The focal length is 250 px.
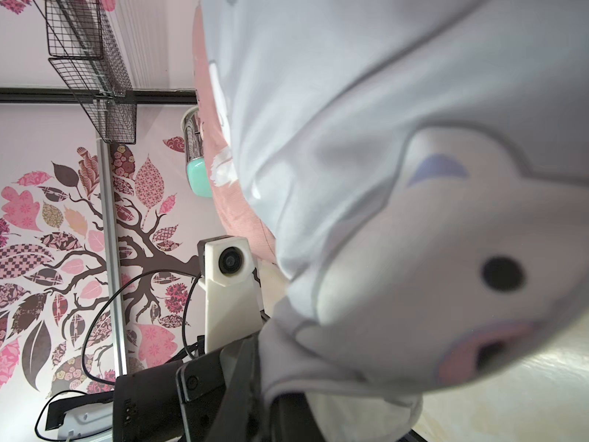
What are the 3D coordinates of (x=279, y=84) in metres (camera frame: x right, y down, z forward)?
(-0.004, -0.035, 0.067)

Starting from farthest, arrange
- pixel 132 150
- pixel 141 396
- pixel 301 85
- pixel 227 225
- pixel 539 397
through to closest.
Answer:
pixel 132 150
pixel 227 225
pixel 141 396
pixel 539 397
pixel 301 85

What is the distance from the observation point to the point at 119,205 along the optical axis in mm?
724

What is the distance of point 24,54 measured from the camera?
56.6 cm

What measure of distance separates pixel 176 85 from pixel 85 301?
0.695 meters

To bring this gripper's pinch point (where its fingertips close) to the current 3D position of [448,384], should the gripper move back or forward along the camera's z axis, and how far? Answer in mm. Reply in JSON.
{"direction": "back", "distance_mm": 30}

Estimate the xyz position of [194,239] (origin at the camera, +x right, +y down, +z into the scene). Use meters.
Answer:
(-0.344, 0.059, 0.808)

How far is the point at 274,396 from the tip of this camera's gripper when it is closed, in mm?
29

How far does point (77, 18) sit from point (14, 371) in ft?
2.690

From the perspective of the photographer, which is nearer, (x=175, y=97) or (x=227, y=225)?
(x=227, y=225)

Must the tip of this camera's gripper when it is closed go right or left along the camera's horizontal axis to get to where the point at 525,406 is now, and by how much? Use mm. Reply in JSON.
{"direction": "right", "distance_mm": 161}

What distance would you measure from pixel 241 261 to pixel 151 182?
2.396 ft

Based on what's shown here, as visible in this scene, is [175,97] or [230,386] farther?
[175,97]

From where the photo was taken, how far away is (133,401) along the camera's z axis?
0.194 metres

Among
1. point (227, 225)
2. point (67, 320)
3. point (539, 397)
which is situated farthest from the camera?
point (67, 320)

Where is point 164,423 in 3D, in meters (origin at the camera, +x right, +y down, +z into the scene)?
(-0.111, 0.160, 0.201)

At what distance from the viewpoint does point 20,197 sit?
619 mm

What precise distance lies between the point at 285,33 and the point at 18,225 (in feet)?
3.108

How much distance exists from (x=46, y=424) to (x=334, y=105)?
0.503 meters

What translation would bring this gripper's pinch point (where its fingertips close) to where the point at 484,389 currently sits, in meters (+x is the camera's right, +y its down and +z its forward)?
(0.152, 0.070, 0.111)

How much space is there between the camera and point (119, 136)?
72.3 centimetres

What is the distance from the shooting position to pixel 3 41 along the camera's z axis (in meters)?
0.524

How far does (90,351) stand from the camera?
0.643 meters

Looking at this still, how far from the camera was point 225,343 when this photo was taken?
7.82 inches

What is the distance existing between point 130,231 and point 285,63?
844 mm

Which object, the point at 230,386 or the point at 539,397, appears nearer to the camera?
the point at 230,386

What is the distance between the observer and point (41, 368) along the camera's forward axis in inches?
23.43
